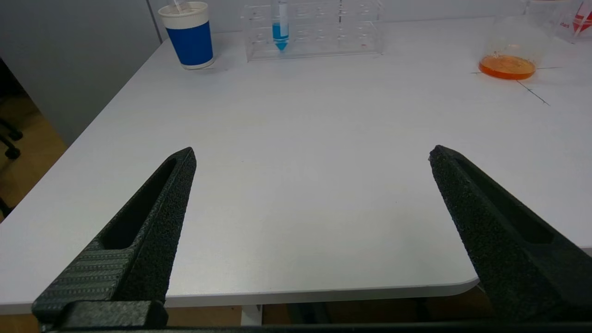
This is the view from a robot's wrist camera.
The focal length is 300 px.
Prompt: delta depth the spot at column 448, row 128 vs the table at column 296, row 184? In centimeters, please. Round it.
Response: 5cm

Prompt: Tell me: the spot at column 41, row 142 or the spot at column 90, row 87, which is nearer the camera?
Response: the spot at column 90, row 87

